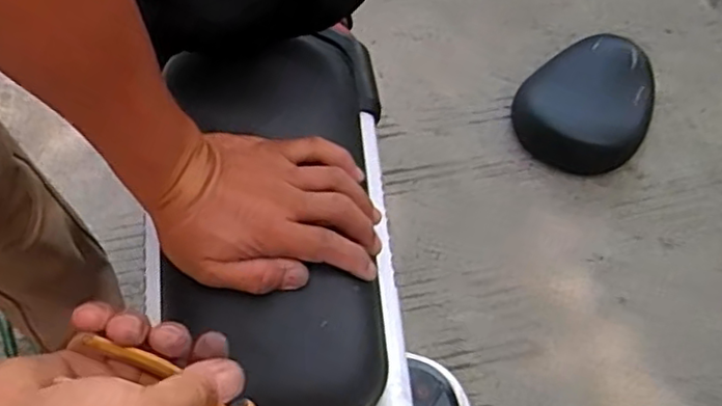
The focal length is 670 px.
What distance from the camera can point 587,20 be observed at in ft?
4.54

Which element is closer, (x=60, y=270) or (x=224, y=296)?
(x=224, y=296)

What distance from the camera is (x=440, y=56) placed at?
134.4 centimetres

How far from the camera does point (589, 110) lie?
120.4 centimetres

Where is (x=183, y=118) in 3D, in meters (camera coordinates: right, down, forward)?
(-0.122, -0.058, 0.462)

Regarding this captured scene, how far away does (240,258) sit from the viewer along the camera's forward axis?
0.47 metres

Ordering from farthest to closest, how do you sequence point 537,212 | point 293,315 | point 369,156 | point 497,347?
1. point 537,212
2. point 497,347
3. point 369,156
4. point 293,315

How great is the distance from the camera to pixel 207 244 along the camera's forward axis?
0.46 meters

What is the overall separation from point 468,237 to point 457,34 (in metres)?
0.44

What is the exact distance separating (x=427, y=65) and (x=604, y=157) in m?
0.38

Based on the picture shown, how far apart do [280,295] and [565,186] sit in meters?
0.84

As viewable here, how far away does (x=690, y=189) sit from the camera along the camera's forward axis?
1.20 metres

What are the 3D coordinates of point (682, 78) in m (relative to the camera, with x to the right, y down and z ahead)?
(0.613, -0.238, 1.303)

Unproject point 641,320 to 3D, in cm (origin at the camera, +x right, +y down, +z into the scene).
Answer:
(45.1, 18.9, 109.0)

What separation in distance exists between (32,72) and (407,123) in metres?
0.96

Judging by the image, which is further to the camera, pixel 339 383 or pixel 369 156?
pixel 369 156

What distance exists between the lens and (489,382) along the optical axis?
1.06 metres

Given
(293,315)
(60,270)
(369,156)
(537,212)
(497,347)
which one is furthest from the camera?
(537,212)

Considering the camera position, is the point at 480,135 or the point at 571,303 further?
the point at 480,135

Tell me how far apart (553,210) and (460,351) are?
1.011ft

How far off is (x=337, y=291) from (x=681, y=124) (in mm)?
1008

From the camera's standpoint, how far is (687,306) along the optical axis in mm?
1099

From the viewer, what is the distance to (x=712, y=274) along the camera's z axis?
112.8 centimetres
